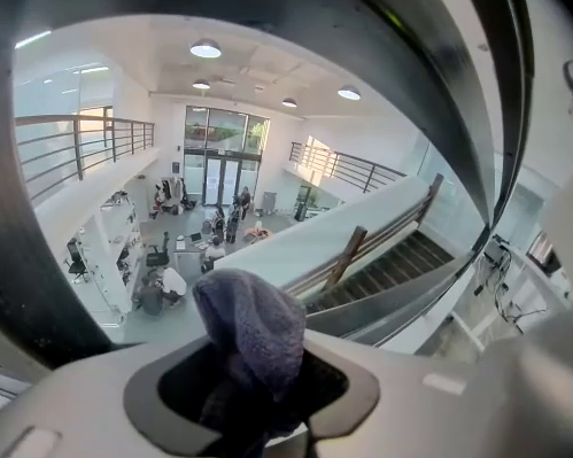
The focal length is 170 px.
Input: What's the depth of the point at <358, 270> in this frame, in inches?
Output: 112.4 in.
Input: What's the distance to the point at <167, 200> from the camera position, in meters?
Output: 5.270 m.
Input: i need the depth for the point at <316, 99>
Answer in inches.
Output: 203.4 in.
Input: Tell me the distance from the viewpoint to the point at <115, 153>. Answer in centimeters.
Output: 192.1 cm.
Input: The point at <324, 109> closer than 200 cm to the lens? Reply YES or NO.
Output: NO.
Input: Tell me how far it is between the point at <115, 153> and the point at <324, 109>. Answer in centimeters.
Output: 565.1 cm.
